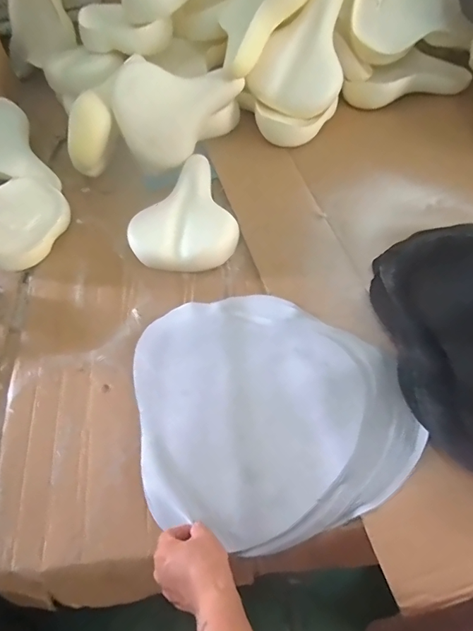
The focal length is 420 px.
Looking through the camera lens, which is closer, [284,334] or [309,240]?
[284,334]

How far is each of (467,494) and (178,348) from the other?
0.43 meters

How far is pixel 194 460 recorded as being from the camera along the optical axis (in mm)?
569

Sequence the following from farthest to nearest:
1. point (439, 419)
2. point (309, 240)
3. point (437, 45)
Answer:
point (437, 45) → point (309, 240) → point (439, 419)

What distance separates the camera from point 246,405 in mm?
593

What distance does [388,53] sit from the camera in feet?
2.67

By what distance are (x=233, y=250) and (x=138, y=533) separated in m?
0.46

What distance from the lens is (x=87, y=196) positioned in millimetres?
881

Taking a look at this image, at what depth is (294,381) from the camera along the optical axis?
1.962 feet

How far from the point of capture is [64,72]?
0.85 meters

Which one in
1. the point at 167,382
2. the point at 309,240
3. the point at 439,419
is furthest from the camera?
the point at 309,240

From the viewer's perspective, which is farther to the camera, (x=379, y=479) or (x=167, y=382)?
(x=167, y=382)

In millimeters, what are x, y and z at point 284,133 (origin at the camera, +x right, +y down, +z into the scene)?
(96, -361, 840)

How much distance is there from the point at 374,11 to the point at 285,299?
564 millimetres

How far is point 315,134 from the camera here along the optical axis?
2.761 ft

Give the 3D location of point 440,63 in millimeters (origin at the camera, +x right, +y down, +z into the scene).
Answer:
(406, -504, 848)

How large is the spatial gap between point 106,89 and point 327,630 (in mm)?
1290

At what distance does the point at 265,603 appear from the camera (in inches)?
41.61

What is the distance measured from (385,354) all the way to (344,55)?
624 mm

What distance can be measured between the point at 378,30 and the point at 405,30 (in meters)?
0.05

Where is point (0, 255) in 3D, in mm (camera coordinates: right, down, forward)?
(-414, -106, 744)

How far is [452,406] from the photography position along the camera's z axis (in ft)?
1.72

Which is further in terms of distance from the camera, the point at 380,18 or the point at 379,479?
the point at 380,18
